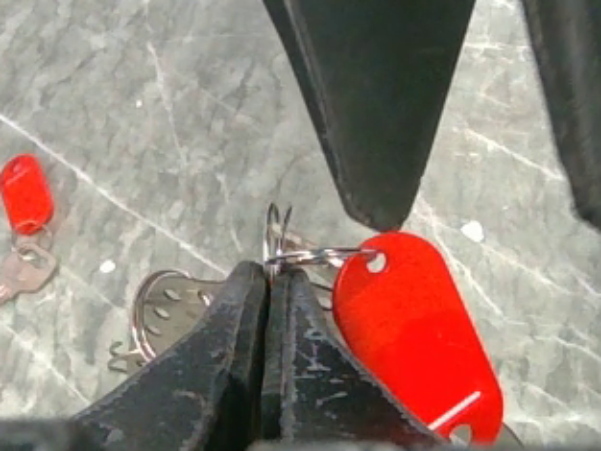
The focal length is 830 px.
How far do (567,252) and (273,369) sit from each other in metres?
0.277

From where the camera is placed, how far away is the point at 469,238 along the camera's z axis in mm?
358

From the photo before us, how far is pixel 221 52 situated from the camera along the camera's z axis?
17.34 inches

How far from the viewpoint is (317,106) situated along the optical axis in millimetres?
163

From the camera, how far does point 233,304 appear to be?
119 millimetres

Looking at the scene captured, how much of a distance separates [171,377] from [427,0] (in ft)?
0.367

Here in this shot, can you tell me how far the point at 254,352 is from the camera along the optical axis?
0.104 meters

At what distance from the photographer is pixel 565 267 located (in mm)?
345

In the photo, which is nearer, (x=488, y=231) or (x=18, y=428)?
(x=18, y=428)

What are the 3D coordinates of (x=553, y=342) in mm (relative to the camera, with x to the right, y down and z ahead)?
(100, 46, 327)

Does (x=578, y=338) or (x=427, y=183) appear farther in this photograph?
(x=427, y=183)

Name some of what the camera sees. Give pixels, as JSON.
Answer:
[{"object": "keyring", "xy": [162, 306]}]

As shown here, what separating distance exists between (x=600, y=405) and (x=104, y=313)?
0.201 m

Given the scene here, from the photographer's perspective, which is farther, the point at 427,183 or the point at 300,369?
the point at 427,183

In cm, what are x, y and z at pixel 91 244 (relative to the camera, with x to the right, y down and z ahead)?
(-9.4, 0.8, 37.5)

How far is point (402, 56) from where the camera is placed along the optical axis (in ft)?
0.561

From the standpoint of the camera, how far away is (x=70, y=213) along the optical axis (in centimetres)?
38.7

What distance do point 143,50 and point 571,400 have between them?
0.921 feet
